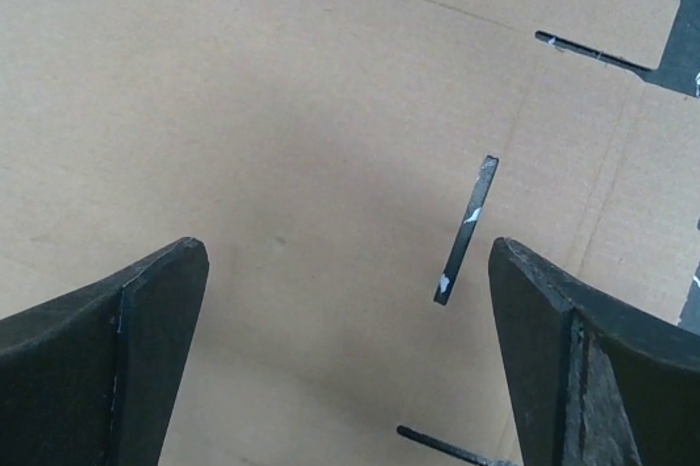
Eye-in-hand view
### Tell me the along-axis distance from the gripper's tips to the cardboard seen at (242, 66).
6.9 centimetres along the approach axis.

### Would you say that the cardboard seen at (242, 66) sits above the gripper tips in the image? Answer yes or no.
Yes.

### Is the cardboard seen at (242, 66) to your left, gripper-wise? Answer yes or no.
yes

